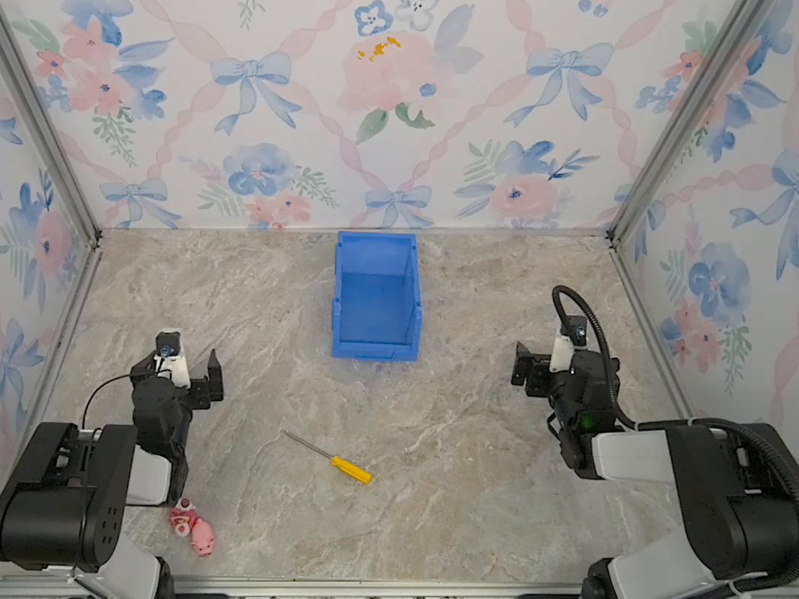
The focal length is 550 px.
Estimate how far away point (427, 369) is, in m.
1.011
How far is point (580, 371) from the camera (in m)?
0.736
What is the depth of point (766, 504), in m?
0.471
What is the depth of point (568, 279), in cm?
114.4
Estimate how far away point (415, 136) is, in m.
1.068
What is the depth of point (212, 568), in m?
0.802
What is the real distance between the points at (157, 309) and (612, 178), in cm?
97.1
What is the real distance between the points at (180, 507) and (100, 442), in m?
0.335
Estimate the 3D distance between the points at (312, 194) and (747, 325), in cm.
81.2
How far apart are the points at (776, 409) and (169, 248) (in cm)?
111.6
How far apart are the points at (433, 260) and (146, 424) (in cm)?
70.7
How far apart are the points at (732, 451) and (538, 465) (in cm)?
39.5
